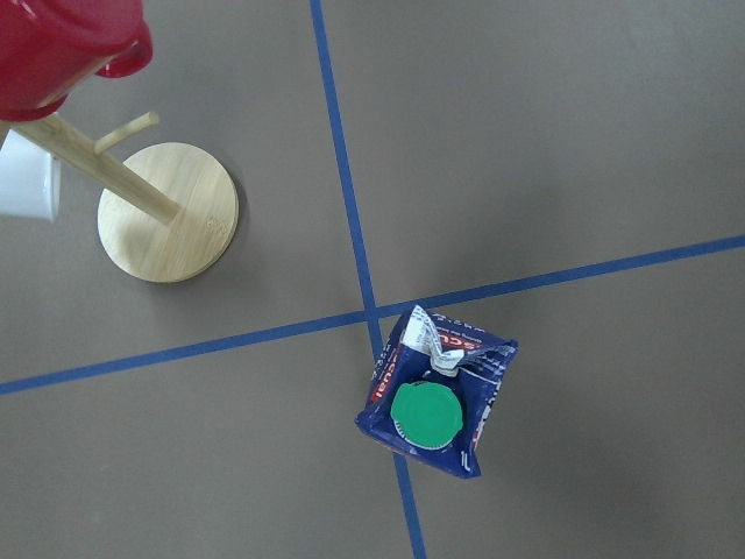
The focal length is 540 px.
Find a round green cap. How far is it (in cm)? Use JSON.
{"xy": [425, 410], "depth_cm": 26.3}
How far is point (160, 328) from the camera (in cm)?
47.7
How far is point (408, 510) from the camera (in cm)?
44.0
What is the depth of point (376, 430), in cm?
27.0
